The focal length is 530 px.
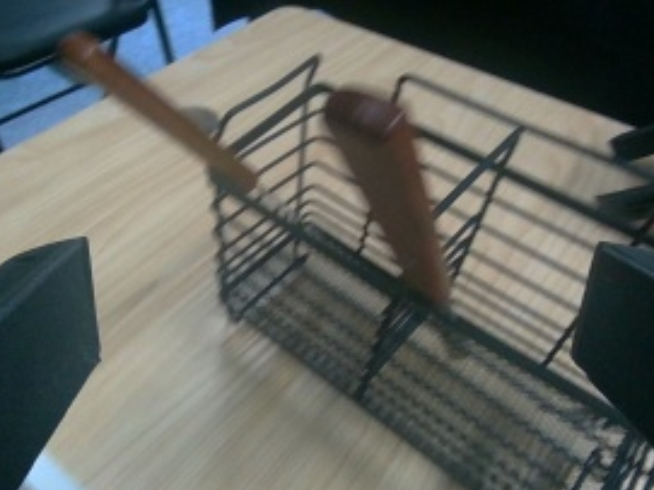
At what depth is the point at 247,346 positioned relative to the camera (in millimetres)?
303

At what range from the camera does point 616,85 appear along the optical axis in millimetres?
1204

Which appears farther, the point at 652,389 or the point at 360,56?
the point at 360,56

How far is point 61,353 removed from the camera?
0.253 feet

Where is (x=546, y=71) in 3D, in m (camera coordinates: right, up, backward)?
(0.521, 0.415, -1.288)

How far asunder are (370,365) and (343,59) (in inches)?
14.82

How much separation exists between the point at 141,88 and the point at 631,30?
124.6 centimetres

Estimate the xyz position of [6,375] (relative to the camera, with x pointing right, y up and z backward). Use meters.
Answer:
(-0.041, -0.017, -0.063)

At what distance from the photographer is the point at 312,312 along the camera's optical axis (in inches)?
12.71

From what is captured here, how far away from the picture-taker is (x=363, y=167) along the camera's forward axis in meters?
0.109

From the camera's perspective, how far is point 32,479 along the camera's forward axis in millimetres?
242

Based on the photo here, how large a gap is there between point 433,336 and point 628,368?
238 mm

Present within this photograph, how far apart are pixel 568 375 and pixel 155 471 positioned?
231 millimetres

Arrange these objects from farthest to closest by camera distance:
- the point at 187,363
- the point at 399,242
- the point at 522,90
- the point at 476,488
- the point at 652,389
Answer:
the point at 522,90 > the point at 187,363 > the point at 476,488 > the point at 399,242 > the point at 652,389

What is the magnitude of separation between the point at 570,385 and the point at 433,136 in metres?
0.123

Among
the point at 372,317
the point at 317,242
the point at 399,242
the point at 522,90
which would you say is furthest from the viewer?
the point at 522,90

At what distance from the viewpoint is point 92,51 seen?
14.2 centimetres

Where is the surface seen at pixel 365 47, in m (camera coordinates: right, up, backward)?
(0.040, 0.211, -0.561)

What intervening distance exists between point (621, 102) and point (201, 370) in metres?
1.244

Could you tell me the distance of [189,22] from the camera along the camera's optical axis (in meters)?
1.872

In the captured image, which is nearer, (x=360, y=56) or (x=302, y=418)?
(x=302, y=418)

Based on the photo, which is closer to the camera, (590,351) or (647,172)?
(590,351)

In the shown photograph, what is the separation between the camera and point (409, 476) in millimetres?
262
